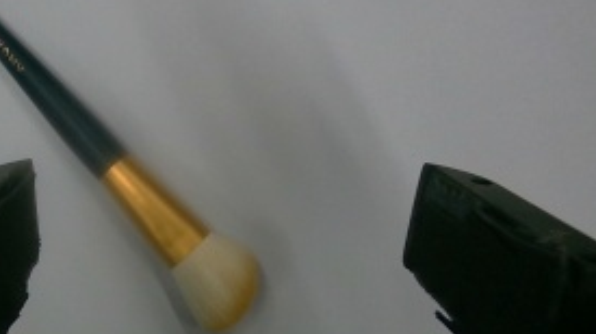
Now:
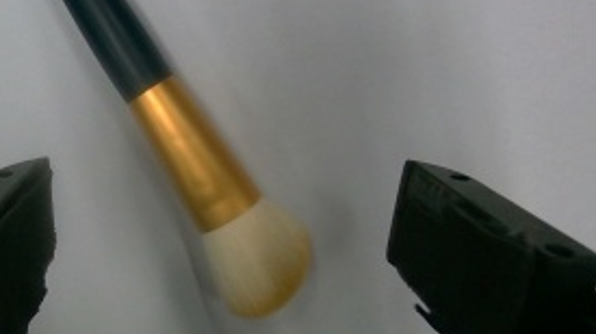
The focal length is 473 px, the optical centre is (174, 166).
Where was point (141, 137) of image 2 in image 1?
[113, 206]
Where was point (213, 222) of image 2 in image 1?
[177, 256]
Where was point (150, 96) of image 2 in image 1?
[114, 170]
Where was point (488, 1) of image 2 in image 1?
[343, 70]
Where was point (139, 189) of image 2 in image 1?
[118, 246]
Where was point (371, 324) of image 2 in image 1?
[325, 327]
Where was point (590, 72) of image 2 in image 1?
[429, 106]
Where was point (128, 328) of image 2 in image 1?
out of view
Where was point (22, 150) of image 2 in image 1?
hidden
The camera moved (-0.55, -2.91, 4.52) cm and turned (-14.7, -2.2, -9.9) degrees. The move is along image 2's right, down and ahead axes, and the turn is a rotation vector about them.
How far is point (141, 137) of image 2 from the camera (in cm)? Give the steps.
In image 1: (113, 206)
Lens distortion: small
Corrected for the turn = (113, 206) rotated by (14.7, 2.2, 9.9) degrees = (135, 75)
Disparity in y = 75 - 137 = -62 px
Pixels from centre = 75 - 166 = -91 px
Depth = (focal length · move down - pixels from centre · move ahead) / disparity = (473 · (-2.91) - (-91) · 4.52) / (-62) = (-1376.43 - (-411.32)) / (-62) = -965.11 / (-62) = 15.6 cm
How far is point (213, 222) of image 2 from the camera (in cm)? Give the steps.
In image 1: (177, 256)
Lens distortion: small
Corrected for the turn = (177, 256) rotated by (14.7, 2.2, 9.9) degrees = (190, 135)
Disparity in y = 135 - 222 = -87 px
Pixels from centre = 135 - 166 = -31 px
Depth = (focal length · move down - pixels from centre · move ahead) / disparity = (473 · (-2.91) - (-31) · 4.52) / (-87) = (-1376.43 - (-140.12)) / (-87) = -1236.31 / (-87) = 14.2 cm
